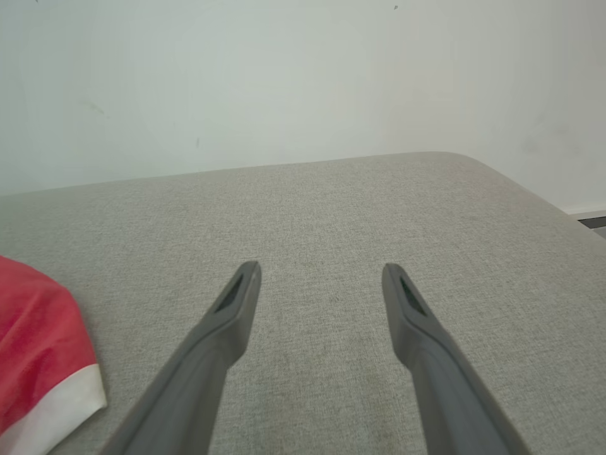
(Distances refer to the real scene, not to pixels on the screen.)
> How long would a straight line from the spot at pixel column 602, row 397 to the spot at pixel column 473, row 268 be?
The distance from the spot at pixel column 602, row 397 to the spot at pixel column 473, row 268 is 104 mm.
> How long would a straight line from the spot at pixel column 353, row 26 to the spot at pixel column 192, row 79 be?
The distance from the spot at pixel column 353, row 26 to the spot at pixel column 192, row 79 is 282 mm.
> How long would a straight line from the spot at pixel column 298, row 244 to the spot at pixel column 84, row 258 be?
The distance from the spot at pixel column 298, row 244 to the spot at pixel column 84, row 258 is 174 mm.
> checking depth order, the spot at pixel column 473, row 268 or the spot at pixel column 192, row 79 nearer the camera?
Of the two, the spot at pixel column 473, row 268 and the spot at pixel column 192, row 79, the one nearest the camera is the spot at pixel column 473, row 268.
